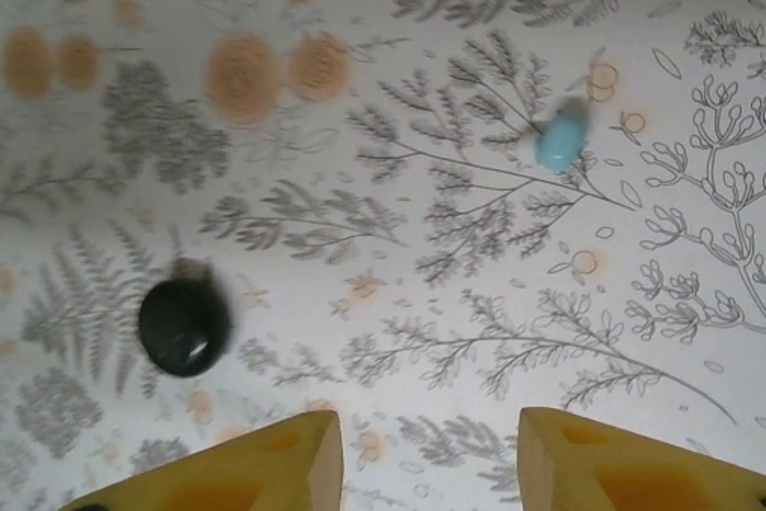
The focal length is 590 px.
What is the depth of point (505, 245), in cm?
23.7
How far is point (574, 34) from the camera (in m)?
0.217
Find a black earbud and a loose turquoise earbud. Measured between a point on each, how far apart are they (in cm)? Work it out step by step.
Black earbud: at (185, 325), depth ≈ 27.7 cm
Loose turquoise earbud: at (558, 138), depth ≈ 21.1 cm
Offset in the image plane ≈ 17.9 cm
Depth offset = 27.7 − 21.1 = 6.6 cm
Total distance = √(offset in the image plane² + depth offset²) = √(17.9² + 6.6²) = 19.1 cm
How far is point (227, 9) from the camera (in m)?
0.272
